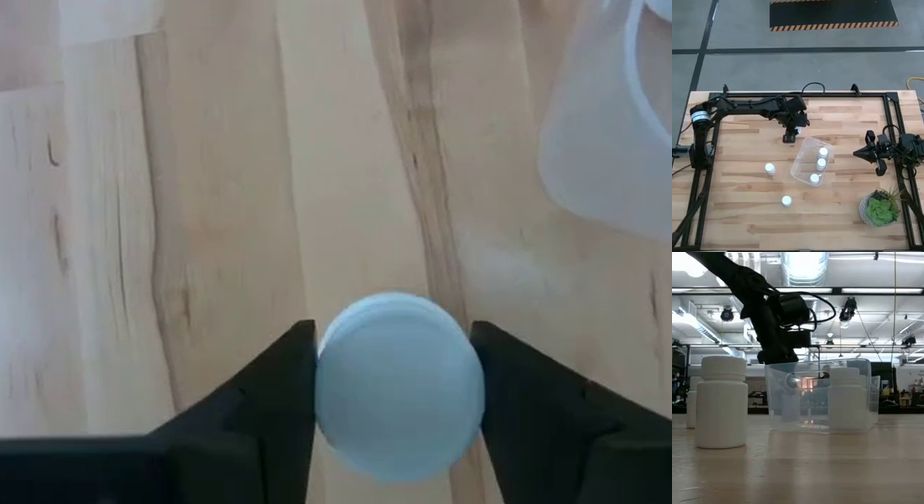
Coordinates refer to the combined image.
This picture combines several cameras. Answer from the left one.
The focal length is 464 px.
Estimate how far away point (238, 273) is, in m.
0.167
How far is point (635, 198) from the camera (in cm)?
14.2
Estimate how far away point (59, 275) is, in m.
0.175
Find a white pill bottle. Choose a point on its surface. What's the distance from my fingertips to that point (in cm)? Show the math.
Where the fingertips would meet: at (394, 343), depth ≈ 11.0 cm
White pill bottle: at (398, 384), depth ≈ 8.2 cm
Ahead = object depth − fingertip depth = 8.2 − 11.0 = -2.8 cm
Right of the fingertips ≈ -0.2 cm
Down from the fingertips ≈ 0.3 cm
Distance = √(ahead² + right² + down²) = √((-2.8)² + (-0.2)² + 0.3²) = 2.8 cm
